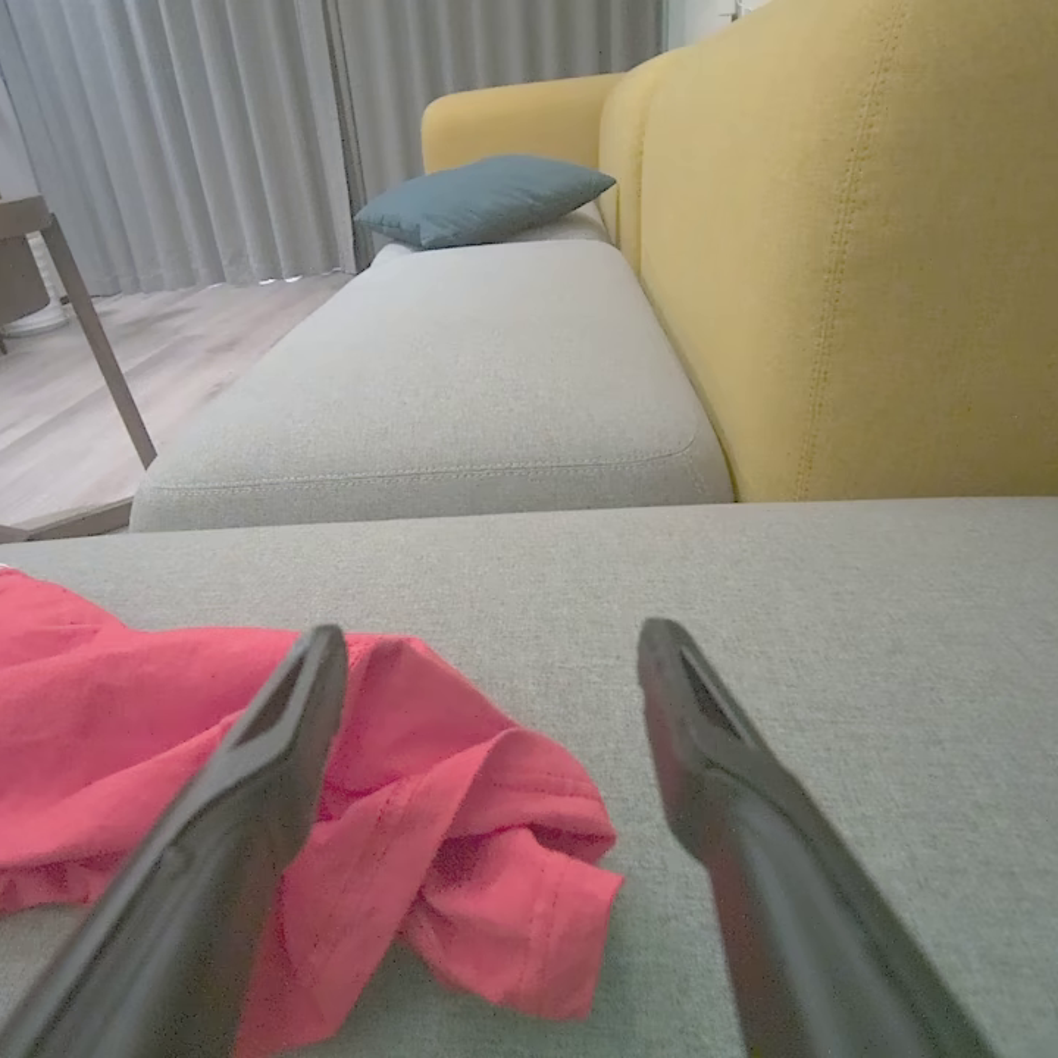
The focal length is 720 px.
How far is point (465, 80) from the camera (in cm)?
316.5
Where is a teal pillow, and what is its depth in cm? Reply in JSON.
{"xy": [510, 193], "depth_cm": 157.6}
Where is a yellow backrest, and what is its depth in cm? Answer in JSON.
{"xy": [960, 196], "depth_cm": 42.5}
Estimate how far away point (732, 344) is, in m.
0.652
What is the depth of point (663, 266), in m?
1.065
